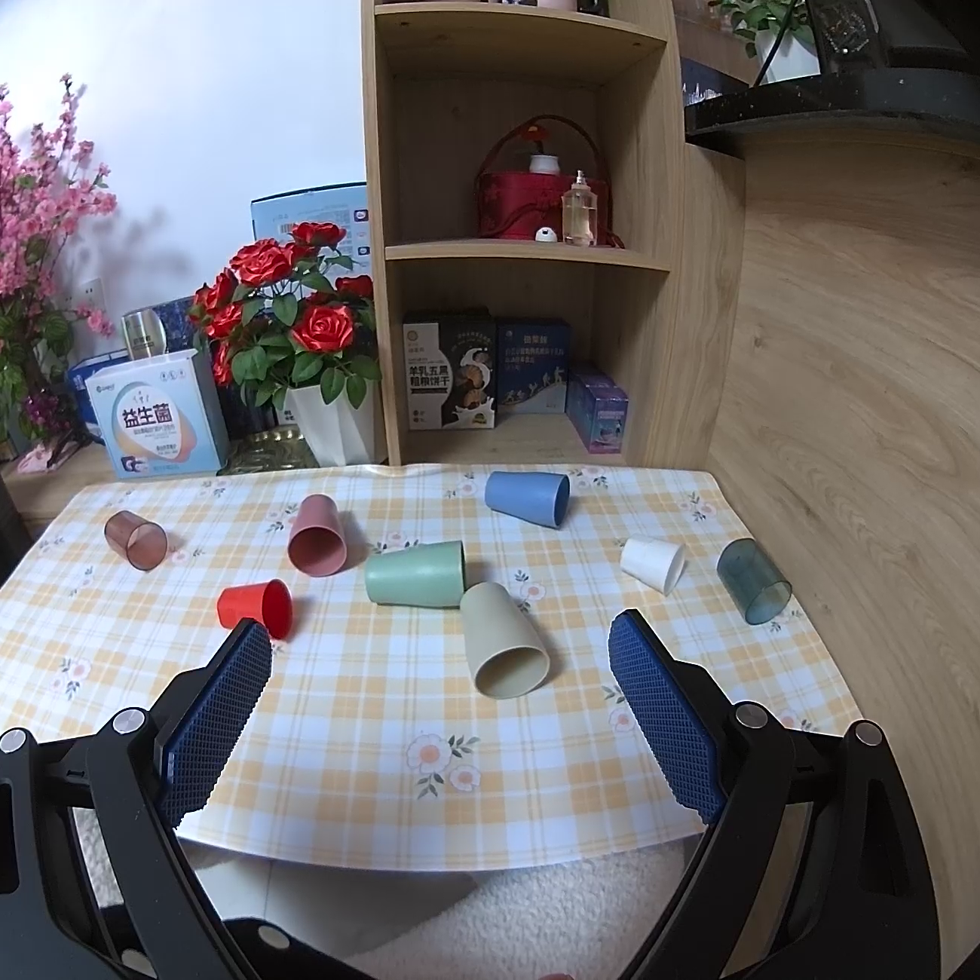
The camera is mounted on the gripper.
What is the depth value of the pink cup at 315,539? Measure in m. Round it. 0.58 meters
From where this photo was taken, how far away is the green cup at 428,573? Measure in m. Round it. 0.48 meters
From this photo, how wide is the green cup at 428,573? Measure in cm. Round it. 6 centimeters
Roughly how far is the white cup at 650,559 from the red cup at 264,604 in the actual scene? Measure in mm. 426 millimeters
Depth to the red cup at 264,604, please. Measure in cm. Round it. 45 centimeters
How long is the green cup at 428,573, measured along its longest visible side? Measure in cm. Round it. 11 centimeters
